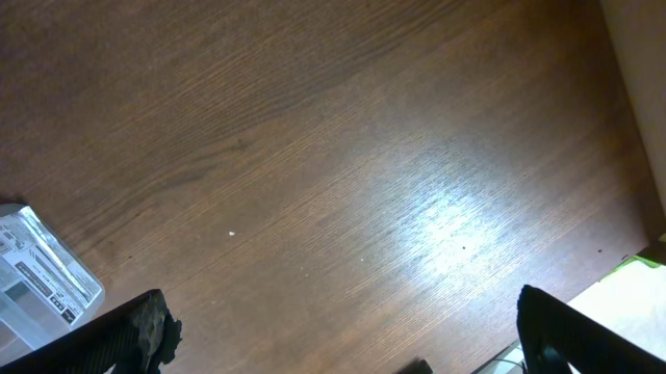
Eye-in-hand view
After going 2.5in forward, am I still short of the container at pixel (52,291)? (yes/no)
Yes.
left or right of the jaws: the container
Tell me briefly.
Left.
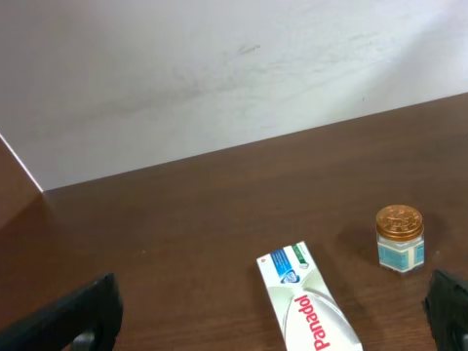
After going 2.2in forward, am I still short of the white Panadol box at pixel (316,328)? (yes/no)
Yes.
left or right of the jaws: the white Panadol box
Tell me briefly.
Right.
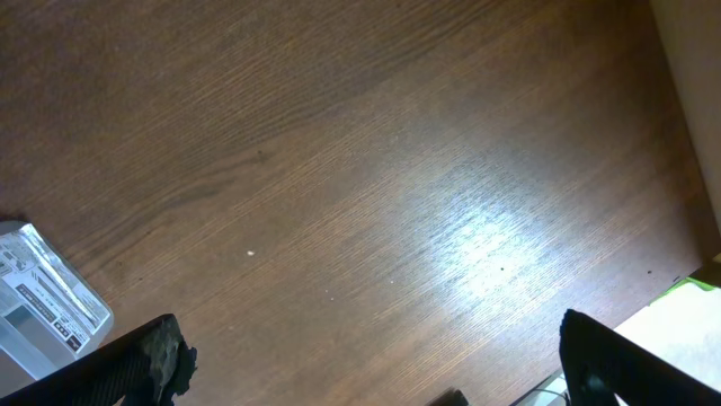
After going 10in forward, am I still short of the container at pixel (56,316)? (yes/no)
No.
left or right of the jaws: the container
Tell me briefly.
Left.
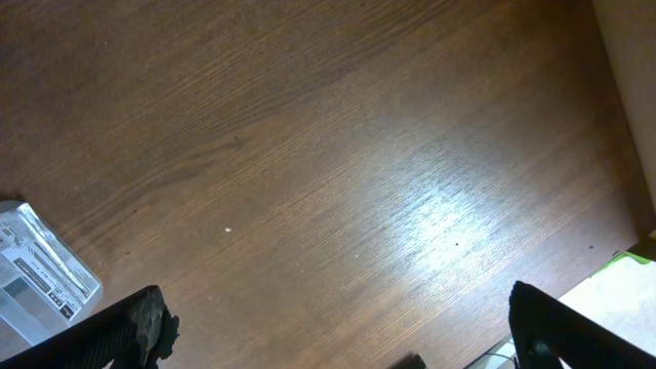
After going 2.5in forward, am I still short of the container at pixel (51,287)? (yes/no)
Yes.
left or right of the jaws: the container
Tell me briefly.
Left.
